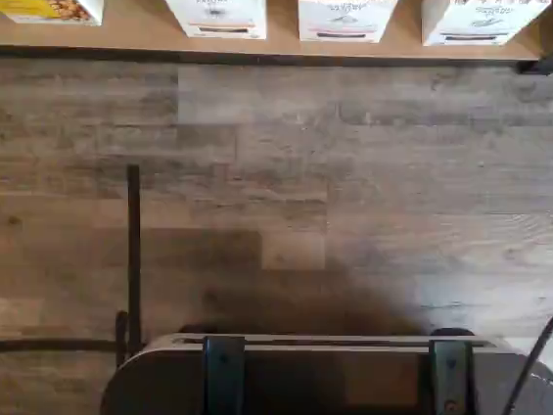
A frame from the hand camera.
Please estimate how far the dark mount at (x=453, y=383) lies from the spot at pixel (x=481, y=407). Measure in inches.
It's about 1.5 inches.
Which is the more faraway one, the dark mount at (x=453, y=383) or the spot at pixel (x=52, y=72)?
The spot at pixel (x=52, y=72), it's more distant.
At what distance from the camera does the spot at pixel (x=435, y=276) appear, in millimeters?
Roughly 949 millimeters.
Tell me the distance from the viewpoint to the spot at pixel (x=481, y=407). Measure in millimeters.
Close to 613 millimeters.
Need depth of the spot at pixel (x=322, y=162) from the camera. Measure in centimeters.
Close to 96.1 centimeters.
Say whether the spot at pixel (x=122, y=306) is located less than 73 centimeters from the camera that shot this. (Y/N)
N
